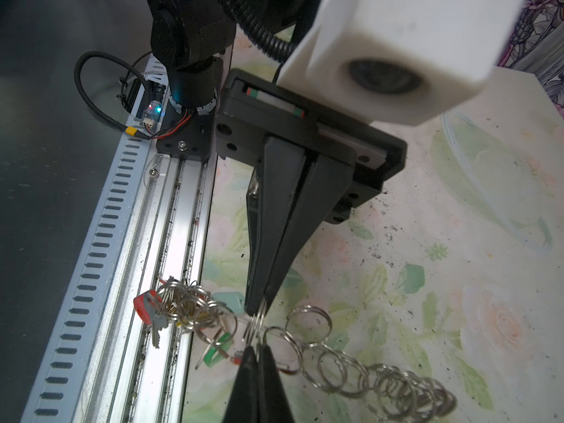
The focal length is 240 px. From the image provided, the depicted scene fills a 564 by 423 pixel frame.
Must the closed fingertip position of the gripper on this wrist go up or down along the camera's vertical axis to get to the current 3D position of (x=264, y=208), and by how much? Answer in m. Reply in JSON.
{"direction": "up", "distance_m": 0.056}

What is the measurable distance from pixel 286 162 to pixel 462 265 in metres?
0.35

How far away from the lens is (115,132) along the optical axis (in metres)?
0.31

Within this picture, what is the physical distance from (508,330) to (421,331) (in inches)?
4.85

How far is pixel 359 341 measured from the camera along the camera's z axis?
10.52 inches

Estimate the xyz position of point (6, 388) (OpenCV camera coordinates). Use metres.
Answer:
(-0.240, 0.144, 0.173)

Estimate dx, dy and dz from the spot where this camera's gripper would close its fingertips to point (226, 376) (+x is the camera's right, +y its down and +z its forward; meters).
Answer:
(-0.043, 0.097, 0.130)

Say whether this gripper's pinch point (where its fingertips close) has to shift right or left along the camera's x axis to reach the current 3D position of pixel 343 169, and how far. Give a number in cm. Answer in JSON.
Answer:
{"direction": "right", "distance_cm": 4.0}

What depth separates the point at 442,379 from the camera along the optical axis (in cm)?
27.3

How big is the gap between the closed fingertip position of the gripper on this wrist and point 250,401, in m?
0.03

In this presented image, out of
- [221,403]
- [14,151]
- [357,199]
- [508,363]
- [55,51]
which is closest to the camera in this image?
[357,199]

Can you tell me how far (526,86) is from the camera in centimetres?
60.9

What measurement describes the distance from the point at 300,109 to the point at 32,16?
0.54 meters

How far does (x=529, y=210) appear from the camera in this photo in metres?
0.43

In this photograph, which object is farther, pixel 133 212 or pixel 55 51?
pixel 55 51

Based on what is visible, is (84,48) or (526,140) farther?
(526,140)

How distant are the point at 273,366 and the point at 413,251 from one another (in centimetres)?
31.8

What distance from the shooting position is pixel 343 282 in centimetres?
29.3

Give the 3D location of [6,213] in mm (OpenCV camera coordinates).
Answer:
(-305, 1, 230)

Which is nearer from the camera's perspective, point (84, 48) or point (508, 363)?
point (508, 363)

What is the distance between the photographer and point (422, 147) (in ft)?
1.43

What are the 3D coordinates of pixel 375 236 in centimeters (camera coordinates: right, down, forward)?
(12.3, 3.3, 33.4)

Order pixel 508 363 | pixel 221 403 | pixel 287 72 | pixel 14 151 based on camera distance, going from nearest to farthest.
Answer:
pixel 287 72 → pixel 221 403 → pixel 14 151 → pixel 508 363

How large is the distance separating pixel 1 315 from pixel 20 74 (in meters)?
0.32

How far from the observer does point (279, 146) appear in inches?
4.45

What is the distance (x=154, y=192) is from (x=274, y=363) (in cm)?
26.9

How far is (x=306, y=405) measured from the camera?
22.8 centimetres
